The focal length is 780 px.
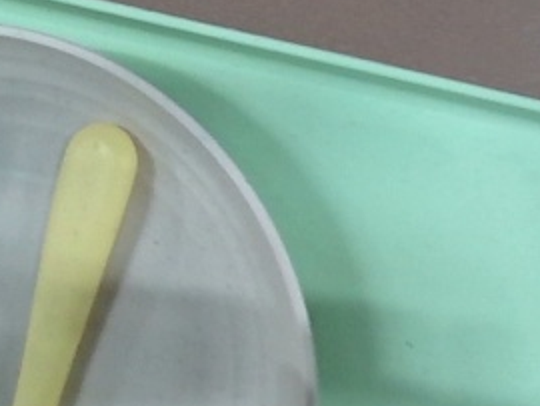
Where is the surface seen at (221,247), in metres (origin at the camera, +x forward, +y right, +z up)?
(0.230, -0.014, -0.013)

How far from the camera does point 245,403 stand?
0.236 m

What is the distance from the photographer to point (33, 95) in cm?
22.7

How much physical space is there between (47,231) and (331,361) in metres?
0.091

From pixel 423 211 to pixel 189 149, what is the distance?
6.9 centimetres

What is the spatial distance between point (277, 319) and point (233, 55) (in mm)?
78

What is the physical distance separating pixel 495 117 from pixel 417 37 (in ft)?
0.107

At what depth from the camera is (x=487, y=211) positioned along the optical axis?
220mm

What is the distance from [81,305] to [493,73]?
13.6 centimetres

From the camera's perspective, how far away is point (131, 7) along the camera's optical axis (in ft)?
0.767

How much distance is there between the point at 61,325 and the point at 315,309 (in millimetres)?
73

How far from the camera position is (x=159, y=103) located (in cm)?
20.4

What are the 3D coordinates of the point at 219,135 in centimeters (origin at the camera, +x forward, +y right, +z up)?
(23.0, -1.5, 2.0)

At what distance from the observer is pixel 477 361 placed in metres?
0.225

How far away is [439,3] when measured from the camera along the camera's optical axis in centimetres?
21.9

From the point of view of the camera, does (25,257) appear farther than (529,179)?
Yes

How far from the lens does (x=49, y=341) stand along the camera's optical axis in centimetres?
23.2

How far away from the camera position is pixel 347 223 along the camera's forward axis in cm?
22.6

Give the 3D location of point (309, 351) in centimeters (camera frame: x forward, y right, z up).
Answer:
(22.1, 1.1, -4.1)
